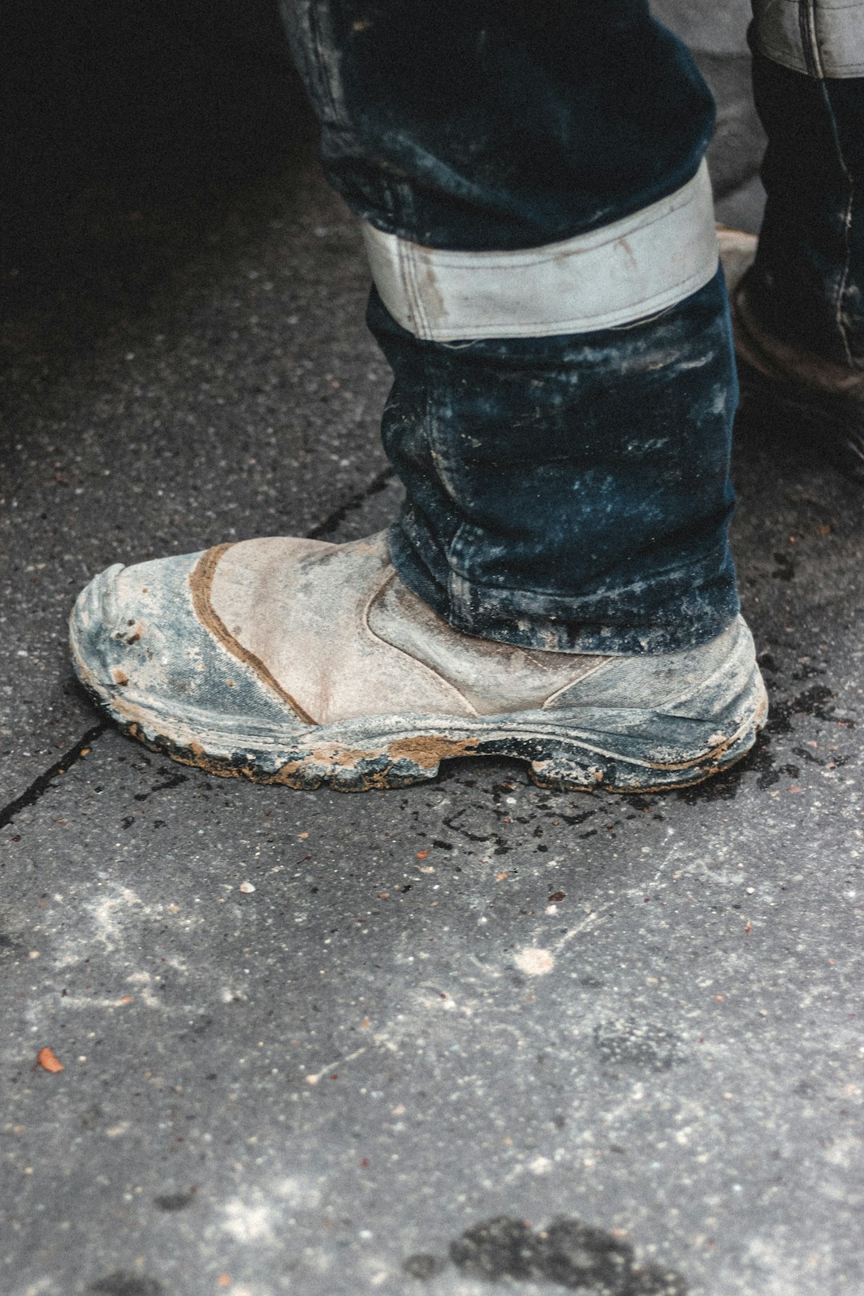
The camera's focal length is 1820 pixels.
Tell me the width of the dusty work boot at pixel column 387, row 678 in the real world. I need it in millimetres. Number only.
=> 117
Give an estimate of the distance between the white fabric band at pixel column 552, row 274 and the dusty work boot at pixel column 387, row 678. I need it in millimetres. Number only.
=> 207
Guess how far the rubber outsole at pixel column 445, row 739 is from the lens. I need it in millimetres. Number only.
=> 837
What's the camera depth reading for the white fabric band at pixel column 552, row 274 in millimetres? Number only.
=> 725
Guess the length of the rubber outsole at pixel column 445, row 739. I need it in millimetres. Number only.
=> 302
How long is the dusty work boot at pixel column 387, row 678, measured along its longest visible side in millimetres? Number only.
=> 318
